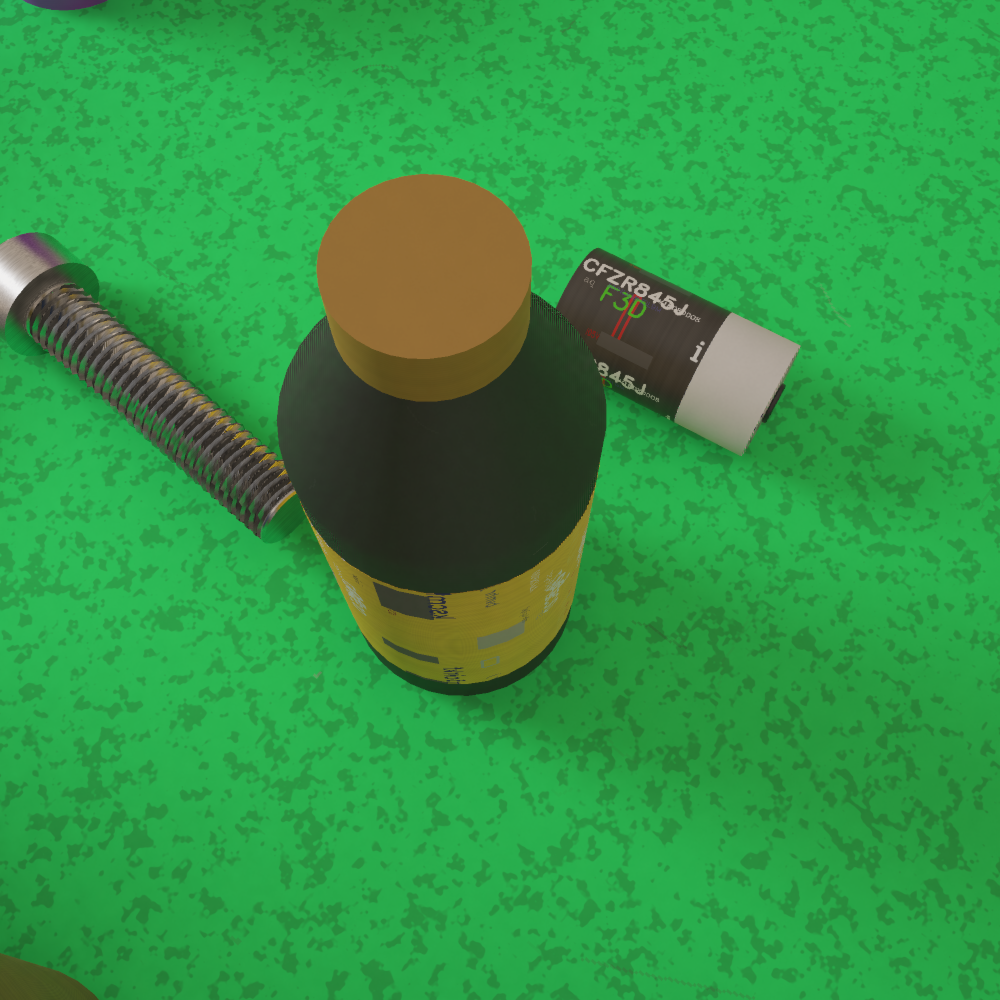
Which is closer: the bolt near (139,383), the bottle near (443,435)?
The bottle.
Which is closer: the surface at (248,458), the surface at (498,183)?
The surface at (248,458).
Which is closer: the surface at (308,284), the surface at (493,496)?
The surface at (493,496).
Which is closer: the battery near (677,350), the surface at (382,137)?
The battery near (677,350).
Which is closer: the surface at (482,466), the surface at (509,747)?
The surface at (482,466).
